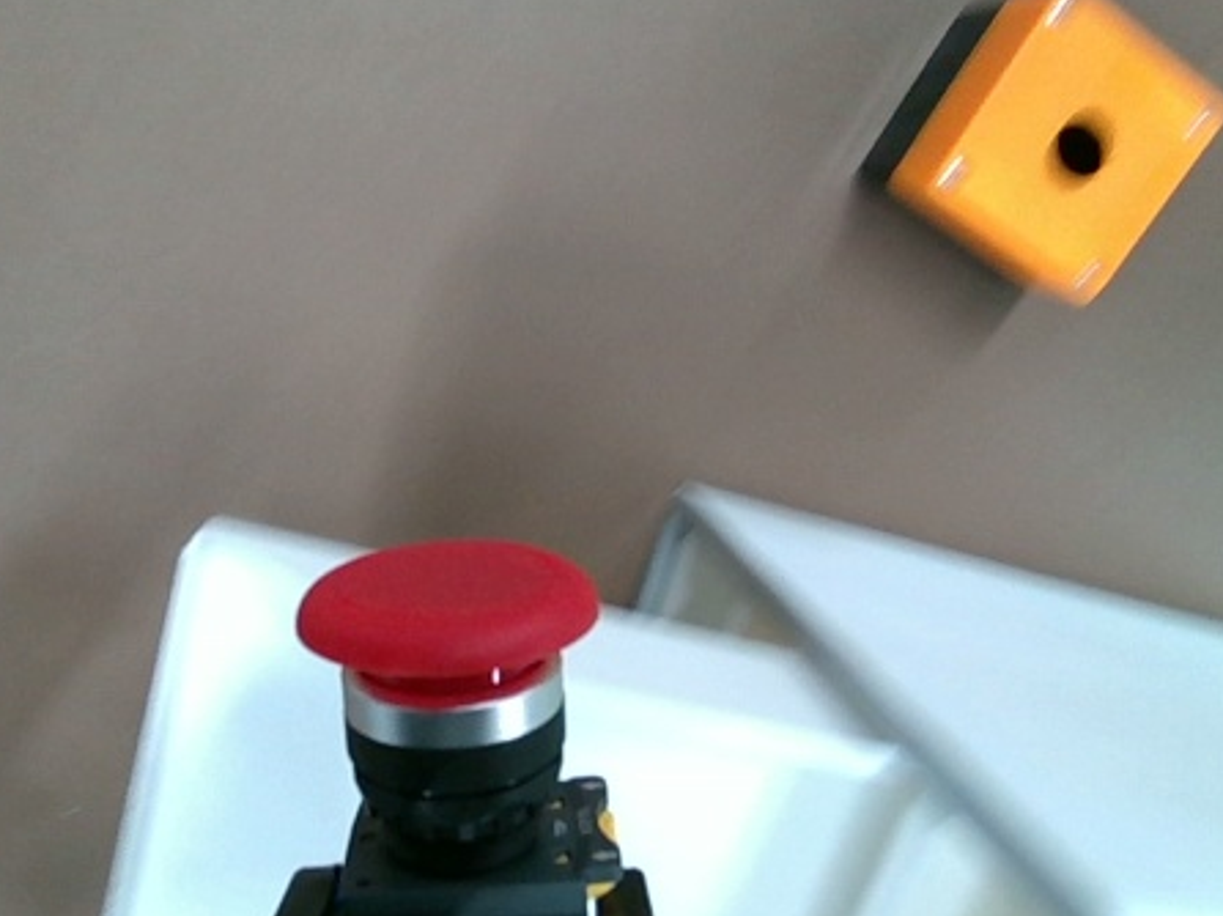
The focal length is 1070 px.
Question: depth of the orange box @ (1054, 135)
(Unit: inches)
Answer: 13.8 in

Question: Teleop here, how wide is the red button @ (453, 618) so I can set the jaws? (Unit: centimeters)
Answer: 3.9 cm

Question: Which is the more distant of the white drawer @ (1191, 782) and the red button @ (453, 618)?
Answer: the white drawer

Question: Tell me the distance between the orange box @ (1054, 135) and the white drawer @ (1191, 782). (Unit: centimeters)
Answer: 21.3 cm

